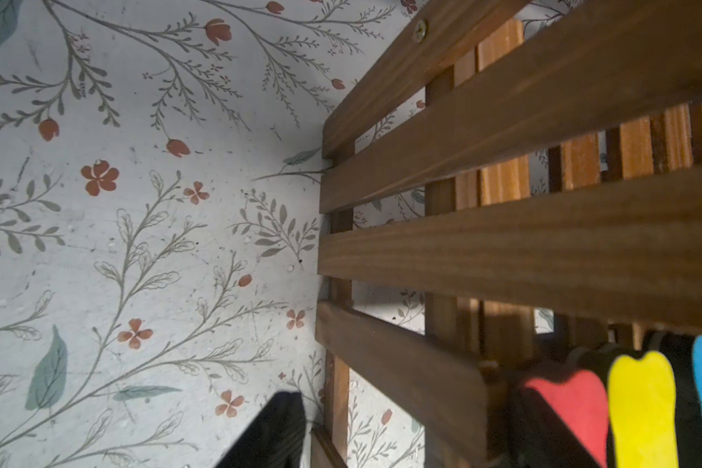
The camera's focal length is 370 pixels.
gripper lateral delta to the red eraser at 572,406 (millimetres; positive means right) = 49
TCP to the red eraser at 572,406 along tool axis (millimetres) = 7
